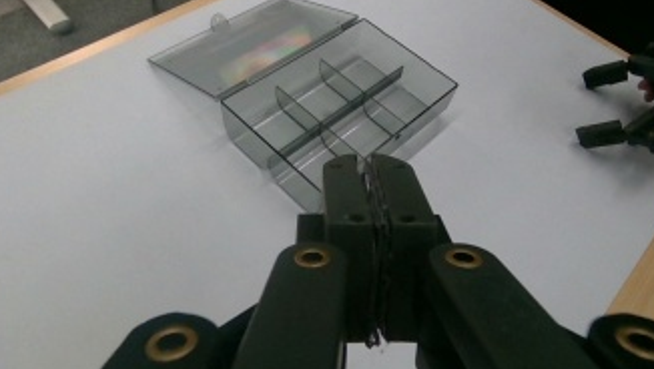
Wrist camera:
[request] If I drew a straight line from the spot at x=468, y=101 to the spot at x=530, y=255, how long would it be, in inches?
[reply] approximately 7.0 inches
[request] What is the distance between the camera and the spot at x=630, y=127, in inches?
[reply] approximately 15.6 inches
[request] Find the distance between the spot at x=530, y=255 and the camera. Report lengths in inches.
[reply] approximately 14.5 inches
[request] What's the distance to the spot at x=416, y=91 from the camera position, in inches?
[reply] approximately 17.5 inches
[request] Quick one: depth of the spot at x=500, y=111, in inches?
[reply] approximately 18.0 inches
